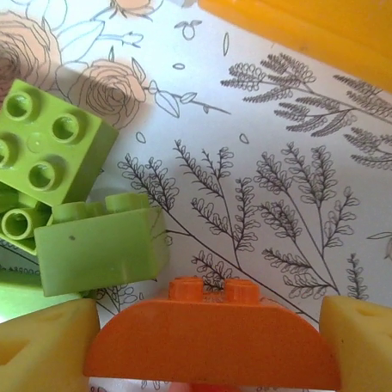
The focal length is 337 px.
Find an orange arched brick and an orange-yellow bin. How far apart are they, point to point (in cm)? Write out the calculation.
Orange arched brick: pixel (211, 344), depth ≈ 7.8 cm
Orange-yellow bin: pixel (357, 31), depth ≈ 8.7 cm
Difference in the image plane ≈ 8.7 cm
Depth difference = 8.7 − 7.8 = 0.9 cm
Straight-line distance = √(difference in the image plane² + depth difference²) = √(8.7² + 0.9²) = 8.7 cm
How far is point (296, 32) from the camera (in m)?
0.092
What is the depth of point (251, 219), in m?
0.121
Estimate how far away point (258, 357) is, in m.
0.077
